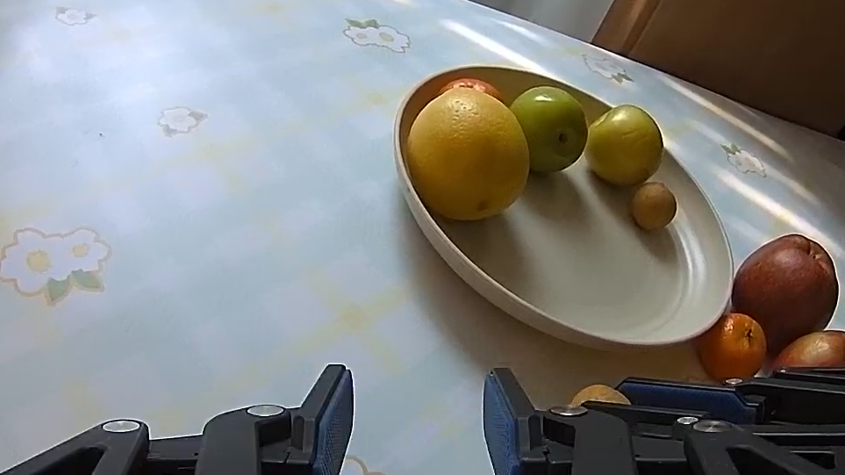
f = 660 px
Q: Is the plate seen at (x=565, y=260) farther from the right or left edge of the photo?
A: Left
Q: Would the centre of the photo get closer to the plate seen at (x=565, y=260) if the plate seen at (x=565, y=260) were nudged slightly leftward?
A: Yes
